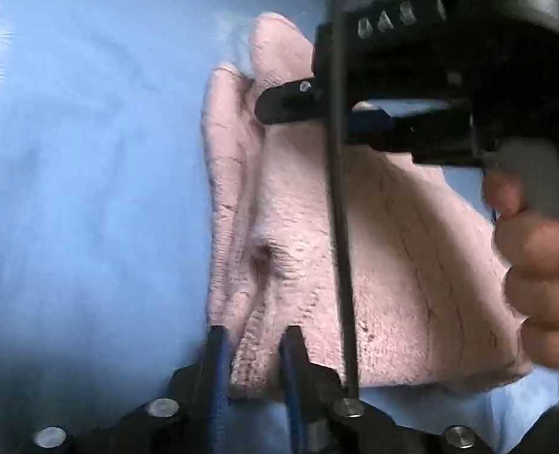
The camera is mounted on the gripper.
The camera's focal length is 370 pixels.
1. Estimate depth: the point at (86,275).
4.5 inches
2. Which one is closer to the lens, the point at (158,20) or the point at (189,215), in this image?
the point at (189,215)
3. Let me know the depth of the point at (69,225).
4.6 inches
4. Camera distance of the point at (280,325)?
4.8 inches
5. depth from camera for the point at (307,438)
2.8 inches
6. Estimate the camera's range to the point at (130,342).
4.6 inches
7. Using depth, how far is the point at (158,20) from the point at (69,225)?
6.8 inches
